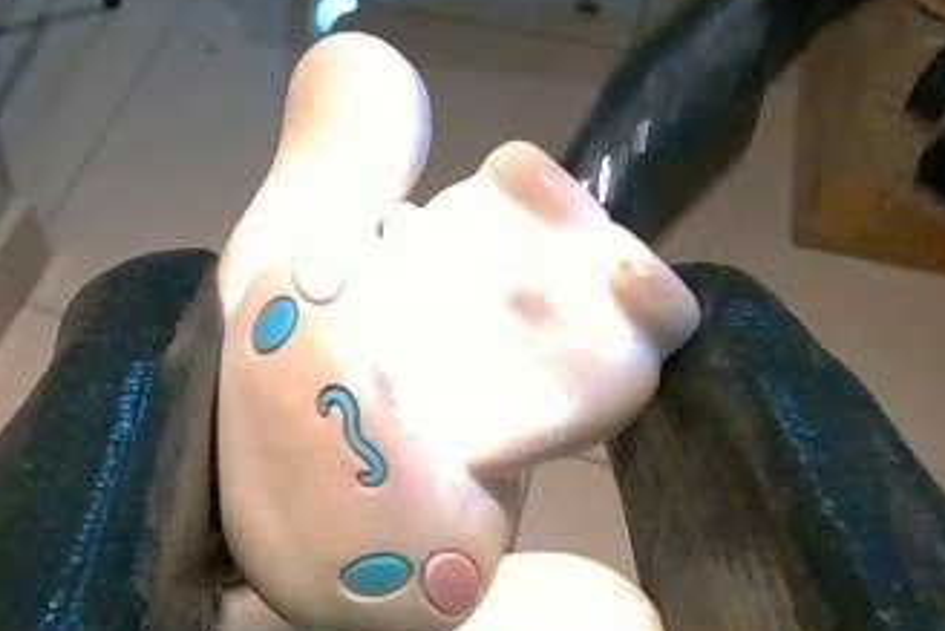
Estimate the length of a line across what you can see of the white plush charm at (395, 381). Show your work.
Real span ≈ 3.1 cm
Opposite edges: (223, 368), (643, 401)
Span in the image = sqrt((643 - 223)^2 + (401 - 368)^2) = 421 px
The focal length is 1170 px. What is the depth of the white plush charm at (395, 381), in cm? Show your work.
Distance from the camera = focal length * real span / span in the image = 1170 * 3.1 / 421 = 8.6 cm
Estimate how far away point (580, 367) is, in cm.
8.4
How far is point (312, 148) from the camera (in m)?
0.097
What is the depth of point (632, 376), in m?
0.085
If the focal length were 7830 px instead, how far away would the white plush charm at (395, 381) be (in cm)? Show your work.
Distance from the camera = focal length * real span / span in the image = 7830 * 3.1 / 421 = 57.7 cm
